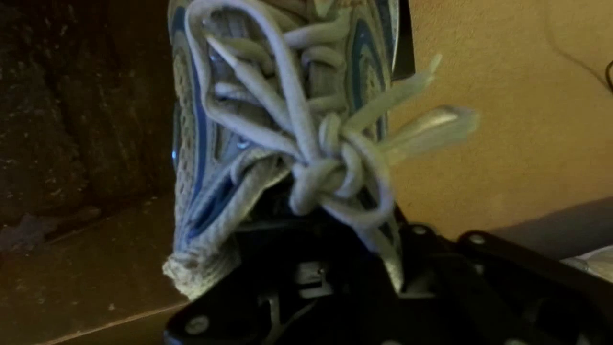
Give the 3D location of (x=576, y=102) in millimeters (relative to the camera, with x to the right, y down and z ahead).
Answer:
(812, -218, 1065)

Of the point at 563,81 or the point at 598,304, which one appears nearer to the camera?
the point at 598,304

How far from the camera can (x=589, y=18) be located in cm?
104.7

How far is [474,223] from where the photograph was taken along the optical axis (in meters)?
1.07

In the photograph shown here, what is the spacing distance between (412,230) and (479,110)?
102.8 centimetres

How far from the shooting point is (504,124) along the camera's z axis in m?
1.04

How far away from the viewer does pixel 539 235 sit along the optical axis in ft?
3.60

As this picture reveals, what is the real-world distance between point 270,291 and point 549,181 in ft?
4.06

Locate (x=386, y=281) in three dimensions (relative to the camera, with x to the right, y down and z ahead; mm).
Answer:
(21, 28, 93)

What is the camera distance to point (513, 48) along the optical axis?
1022 millimetres

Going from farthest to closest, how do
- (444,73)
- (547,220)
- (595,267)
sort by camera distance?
1. (547,220)
2. (444,73)
3. (595,267)

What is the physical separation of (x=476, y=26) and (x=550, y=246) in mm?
716

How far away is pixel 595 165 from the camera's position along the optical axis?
3.592 ft

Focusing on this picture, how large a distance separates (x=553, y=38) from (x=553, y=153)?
1.112 ft

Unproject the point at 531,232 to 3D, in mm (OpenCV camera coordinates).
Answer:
(692, 179, 1093)

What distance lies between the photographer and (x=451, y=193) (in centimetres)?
105.1

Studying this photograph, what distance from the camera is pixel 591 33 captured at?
1.05 metres

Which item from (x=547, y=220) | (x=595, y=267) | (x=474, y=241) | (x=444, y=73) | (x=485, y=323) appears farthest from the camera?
(x=547, y=220)

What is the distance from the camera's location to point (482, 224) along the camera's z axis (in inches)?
42.12

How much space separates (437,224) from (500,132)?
328 mm

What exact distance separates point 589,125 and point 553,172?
0.18 meters

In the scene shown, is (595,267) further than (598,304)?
Yes

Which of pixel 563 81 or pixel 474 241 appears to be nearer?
pixel 474 241
